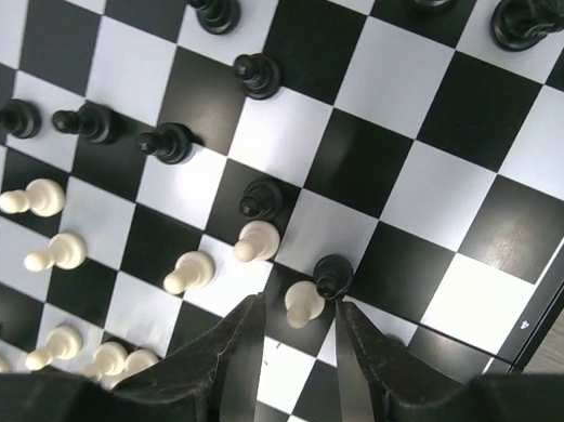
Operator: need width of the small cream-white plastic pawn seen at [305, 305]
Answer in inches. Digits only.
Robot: 0.6
